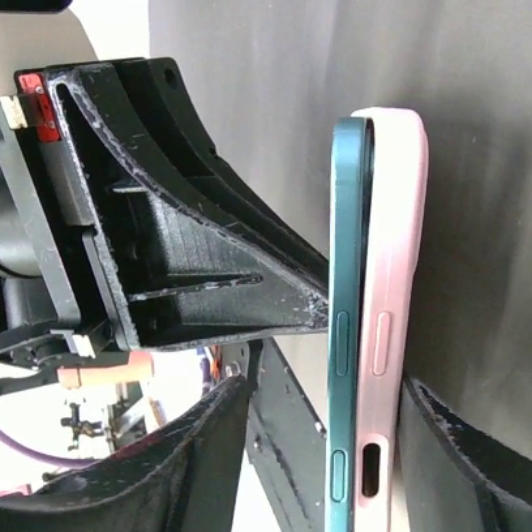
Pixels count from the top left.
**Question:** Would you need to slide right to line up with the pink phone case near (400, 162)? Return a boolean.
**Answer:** true

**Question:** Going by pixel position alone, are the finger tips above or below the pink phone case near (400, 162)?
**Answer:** The finger tips appear below the pink phone case near (400, 162) in the 2D image.

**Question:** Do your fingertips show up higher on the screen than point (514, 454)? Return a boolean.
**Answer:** True.

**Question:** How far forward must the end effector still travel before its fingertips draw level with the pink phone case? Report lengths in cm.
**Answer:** Around 2.1 cm forward.

